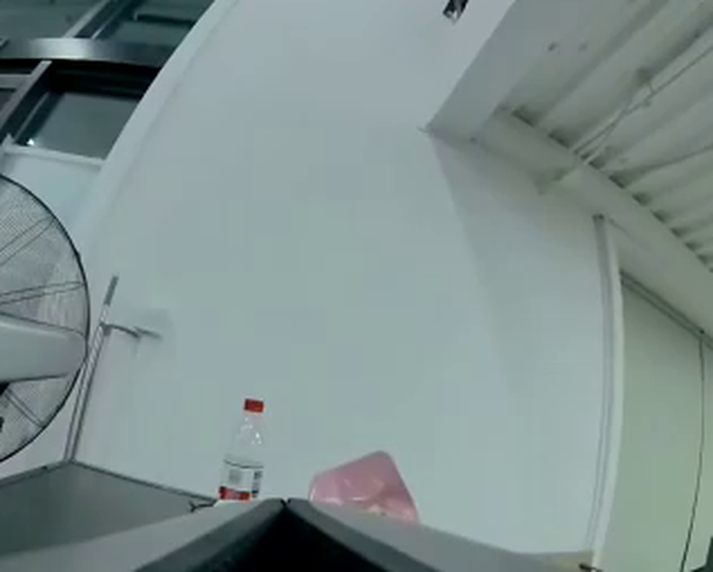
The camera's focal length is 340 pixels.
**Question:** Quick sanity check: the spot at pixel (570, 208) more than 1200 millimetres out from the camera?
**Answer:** yes

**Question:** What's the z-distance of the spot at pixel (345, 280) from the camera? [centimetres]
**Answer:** Close to 114.3 centimetres.

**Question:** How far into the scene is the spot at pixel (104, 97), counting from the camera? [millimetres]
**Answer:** Around 1545 millimetres.

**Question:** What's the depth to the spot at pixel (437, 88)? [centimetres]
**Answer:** Depth: 148.2 centimetres.

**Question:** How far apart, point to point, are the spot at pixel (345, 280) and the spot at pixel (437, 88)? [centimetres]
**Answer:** Roughly 102.5 centimetres in a straight line.

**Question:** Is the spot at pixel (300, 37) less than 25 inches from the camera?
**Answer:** no

